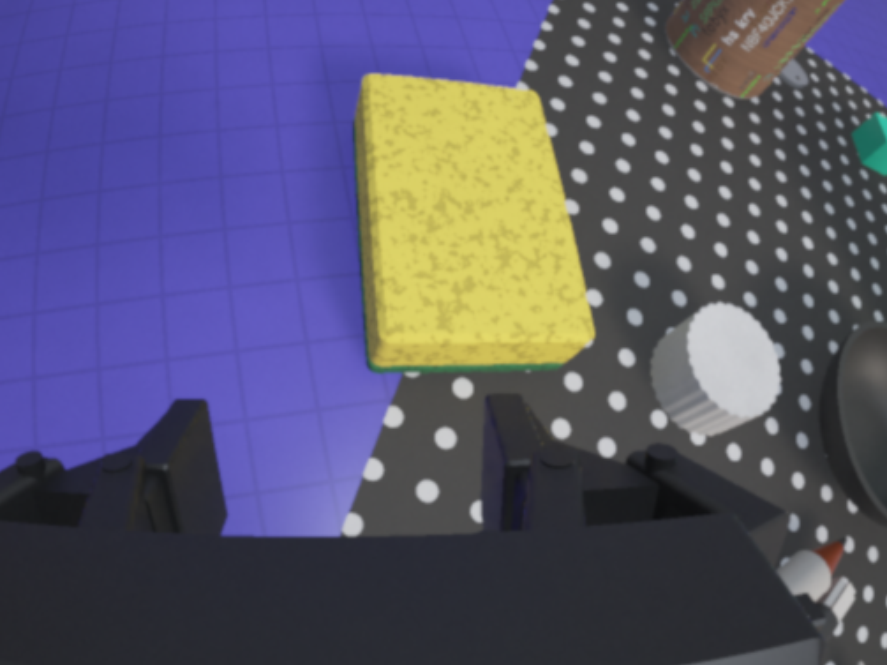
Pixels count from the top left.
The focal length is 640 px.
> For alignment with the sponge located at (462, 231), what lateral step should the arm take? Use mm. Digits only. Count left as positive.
-28
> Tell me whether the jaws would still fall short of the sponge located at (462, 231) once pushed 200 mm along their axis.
no
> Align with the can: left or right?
right
